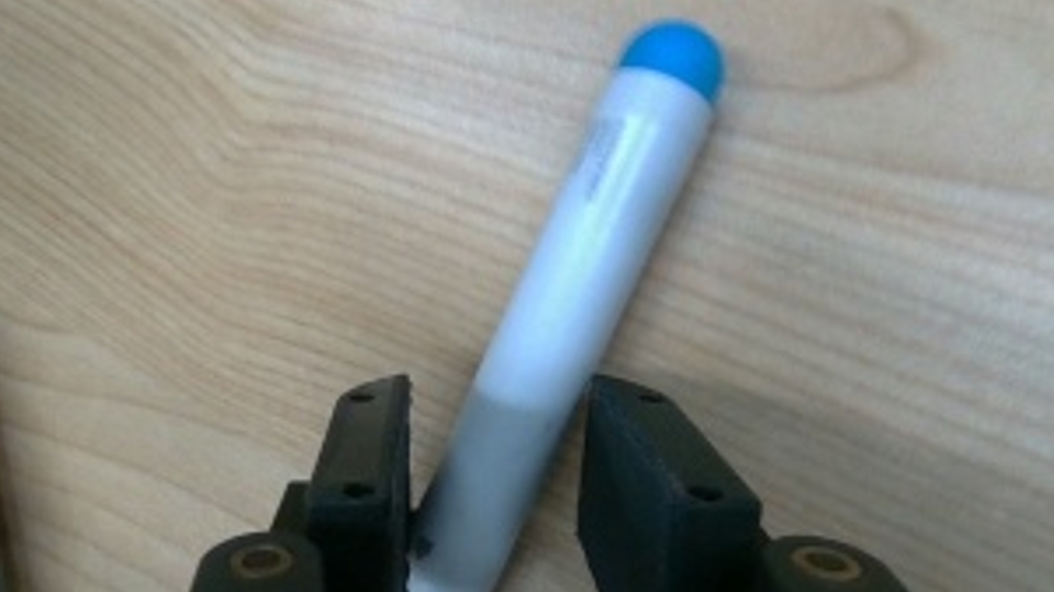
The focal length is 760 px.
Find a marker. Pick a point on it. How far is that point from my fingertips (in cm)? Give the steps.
Where the fingertips would meet: pixel (482, 453), depth: about 11.2 cm
Marker: pixel (653, 117), depth: about 9.9 cm
Ahead = object depth - fingertip depth = 9.9 - 11.2 = -1.3 cm
Right of the fingertips: about 2.1 cm
Down from the fingertips: about -4.5 cm
Straight-line distance = sqrt(ahead^2 + right^2 + down^2) = sqrt((-1.3)^2 + 2.1^2 + (-4.5)^2) = 5.1 cm
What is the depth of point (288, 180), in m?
0.129
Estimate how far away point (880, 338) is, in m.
0.102
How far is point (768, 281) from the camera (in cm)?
10.7
